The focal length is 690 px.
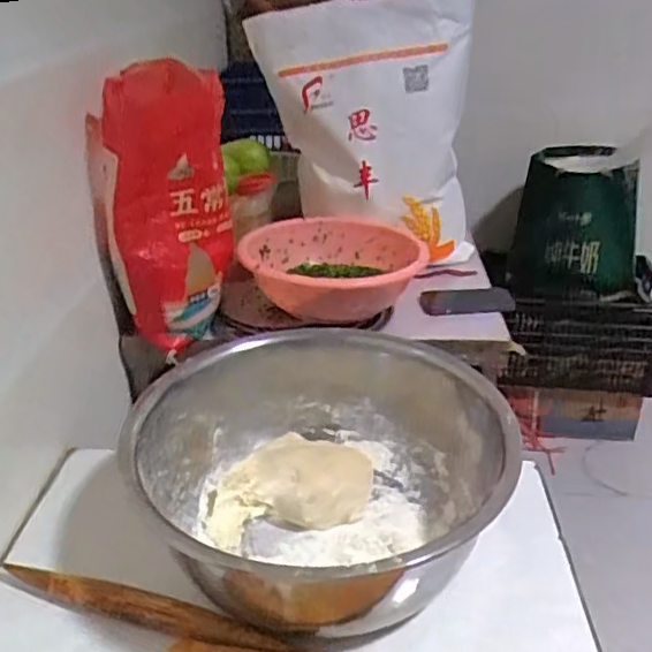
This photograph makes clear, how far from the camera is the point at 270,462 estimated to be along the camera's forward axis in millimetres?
810

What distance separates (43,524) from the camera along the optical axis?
0.777 meters

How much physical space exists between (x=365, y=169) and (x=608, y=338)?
0.994 metres

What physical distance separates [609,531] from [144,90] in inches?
61.94

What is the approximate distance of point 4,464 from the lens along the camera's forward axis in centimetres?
107.6

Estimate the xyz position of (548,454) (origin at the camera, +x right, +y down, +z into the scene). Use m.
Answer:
(0.651, 0.375, 2.028)

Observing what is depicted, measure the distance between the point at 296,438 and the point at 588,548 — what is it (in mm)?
1274

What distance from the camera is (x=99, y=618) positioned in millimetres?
675

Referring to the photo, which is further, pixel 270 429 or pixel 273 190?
pixel 273 190

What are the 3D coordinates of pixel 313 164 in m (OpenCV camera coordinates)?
(-0.023, -0.303, 1.301)

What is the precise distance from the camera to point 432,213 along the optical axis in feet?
4.149

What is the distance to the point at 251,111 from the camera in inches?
72.95

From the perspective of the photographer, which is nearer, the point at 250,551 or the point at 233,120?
the point at 250,551

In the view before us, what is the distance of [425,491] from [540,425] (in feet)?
4.268

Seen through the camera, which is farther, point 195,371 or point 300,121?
point 300,121

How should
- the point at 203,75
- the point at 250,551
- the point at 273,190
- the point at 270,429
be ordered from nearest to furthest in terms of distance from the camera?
the point at 250,551
the point at 270,429
the point at 203,75
the point at 273,190

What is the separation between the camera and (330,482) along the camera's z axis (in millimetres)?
763

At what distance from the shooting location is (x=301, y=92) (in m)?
1.219

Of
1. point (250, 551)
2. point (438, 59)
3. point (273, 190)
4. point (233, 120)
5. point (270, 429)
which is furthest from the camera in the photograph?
point (233, 120)

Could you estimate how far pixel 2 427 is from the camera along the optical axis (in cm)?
108.2

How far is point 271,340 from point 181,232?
29.8 centimetres

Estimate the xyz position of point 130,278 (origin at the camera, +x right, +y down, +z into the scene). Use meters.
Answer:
(-0.296, -0.073, 1.053)

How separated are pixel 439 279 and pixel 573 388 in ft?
3.013
